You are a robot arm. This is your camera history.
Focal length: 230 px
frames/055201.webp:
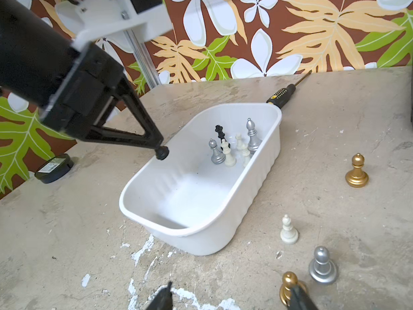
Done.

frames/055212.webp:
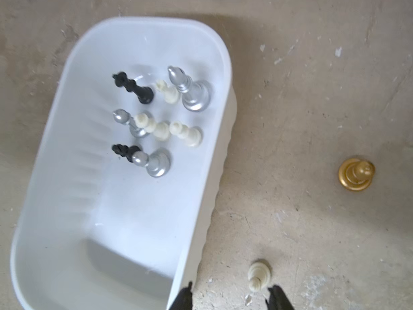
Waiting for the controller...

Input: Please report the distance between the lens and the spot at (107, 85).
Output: Close to 0.259 m.
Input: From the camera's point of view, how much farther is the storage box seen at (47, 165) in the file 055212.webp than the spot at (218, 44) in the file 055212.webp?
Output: Just about 0.053 m.
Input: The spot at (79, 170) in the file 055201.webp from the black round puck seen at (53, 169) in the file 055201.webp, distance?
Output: That's roughly 0.059 m.
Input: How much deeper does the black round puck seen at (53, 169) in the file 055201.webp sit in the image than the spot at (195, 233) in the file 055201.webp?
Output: Just about 0.351 m.
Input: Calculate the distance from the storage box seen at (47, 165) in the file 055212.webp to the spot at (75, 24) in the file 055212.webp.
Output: My estimate is 0.213 m.
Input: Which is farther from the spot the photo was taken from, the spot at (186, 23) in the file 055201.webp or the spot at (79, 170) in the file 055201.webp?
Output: The spot at (186, 23) in the file 055201.webp is more distant.
